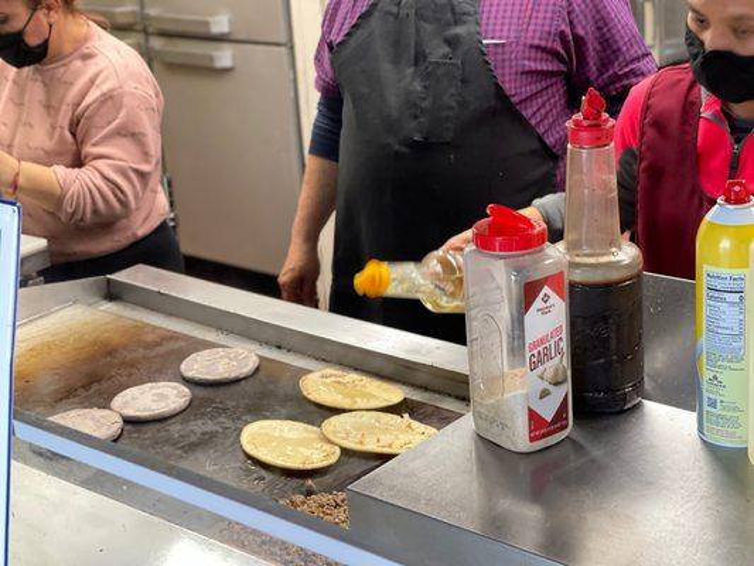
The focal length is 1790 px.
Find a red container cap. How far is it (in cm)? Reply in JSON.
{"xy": [508, 231], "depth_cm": 163.7}
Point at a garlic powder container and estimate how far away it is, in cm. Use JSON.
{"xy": [518, 333], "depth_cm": 163.5}
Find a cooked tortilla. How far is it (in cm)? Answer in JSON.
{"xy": [375, 432], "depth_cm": 213.3}
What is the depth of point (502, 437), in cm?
167.4
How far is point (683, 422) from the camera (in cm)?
169.2
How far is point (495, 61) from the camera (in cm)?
254.6
